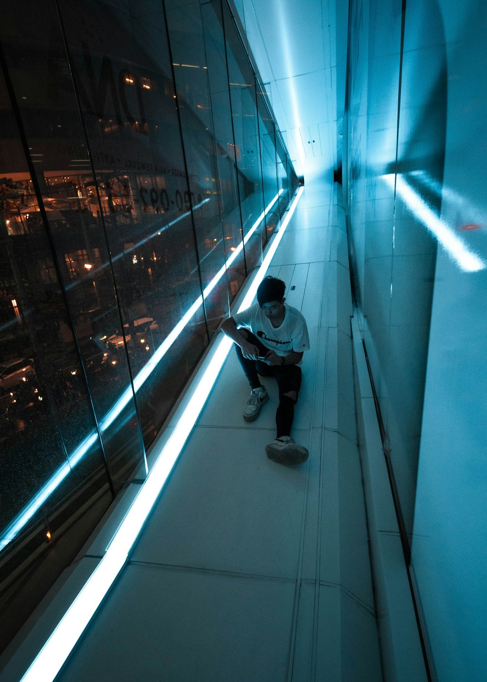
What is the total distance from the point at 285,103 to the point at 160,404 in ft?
33.0

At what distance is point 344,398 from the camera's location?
2648mm

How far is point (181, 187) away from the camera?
10.7ft

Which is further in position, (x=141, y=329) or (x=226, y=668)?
(x=141, y=329)

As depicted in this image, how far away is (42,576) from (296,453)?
1387mm

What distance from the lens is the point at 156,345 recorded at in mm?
2680

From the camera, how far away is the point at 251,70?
6.82m

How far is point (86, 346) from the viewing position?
6.28 feet

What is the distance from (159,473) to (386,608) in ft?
4.66

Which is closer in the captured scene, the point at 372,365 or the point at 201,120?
the point at 372,365

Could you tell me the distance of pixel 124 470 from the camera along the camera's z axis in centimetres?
215

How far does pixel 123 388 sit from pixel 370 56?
11.2ft

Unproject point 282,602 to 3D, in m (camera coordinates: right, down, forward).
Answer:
(0.17, 1.12, 1.46)

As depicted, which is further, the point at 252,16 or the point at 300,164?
the point at 300,164

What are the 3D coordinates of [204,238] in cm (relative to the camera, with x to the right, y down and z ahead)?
(-44, -116, 385)

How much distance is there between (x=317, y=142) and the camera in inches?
559

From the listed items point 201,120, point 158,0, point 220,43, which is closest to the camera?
point 158,0

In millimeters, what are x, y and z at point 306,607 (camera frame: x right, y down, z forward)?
(262, 1115, 1426)

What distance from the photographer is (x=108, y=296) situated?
2107 mm

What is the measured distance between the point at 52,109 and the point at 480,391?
220 centimetres

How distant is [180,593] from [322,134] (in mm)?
15284

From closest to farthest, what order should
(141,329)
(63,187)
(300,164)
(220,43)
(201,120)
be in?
(63,187) < (141,329) < (201,120) < (220,43) < (300,164)

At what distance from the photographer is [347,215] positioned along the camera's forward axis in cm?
1085
